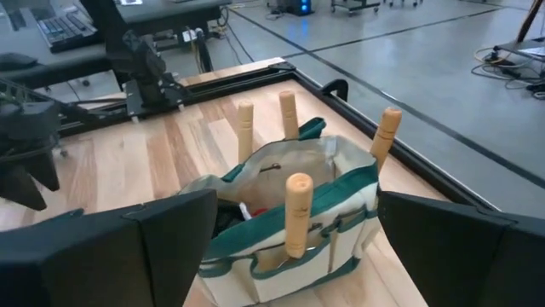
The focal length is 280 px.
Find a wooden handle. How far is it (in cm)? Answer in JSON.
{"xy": [300, 184], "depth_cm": 16.9}
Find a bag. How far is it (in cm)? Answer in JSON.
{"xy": [243, 281], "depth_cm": 24.2}
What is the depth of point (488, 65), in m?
2.71
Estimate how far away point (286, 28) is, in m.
4.03
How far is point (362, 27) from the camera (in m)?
3.88
